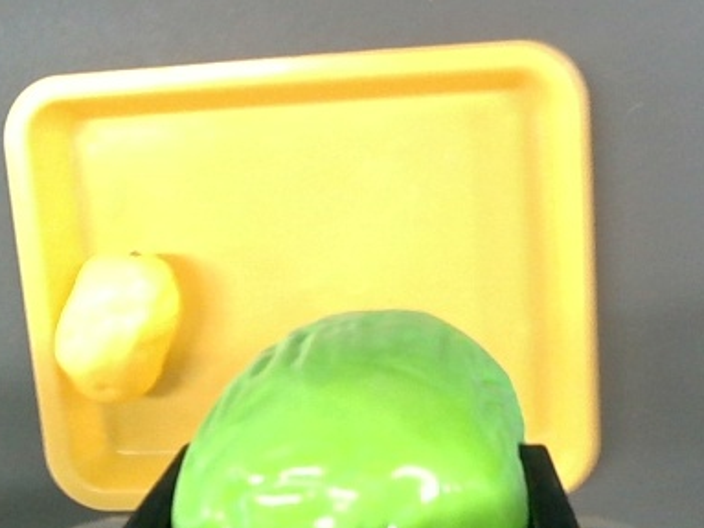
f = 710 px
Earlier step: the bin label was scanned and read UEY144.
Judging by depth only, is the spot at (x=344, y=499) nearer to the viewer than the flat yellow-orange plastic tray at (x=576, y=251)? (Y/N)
Y
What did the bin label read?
The bin label read UEY144.
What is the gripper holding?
It is holding a shiny, rounded green object.
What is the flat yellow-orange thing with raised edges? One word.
Tray
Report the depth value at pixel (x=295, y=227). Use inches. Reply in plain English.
I'd say 16.7 inches.
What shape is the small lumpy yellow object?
It is roughly oval.
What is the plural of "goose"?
The plural of "goose" is "geese".
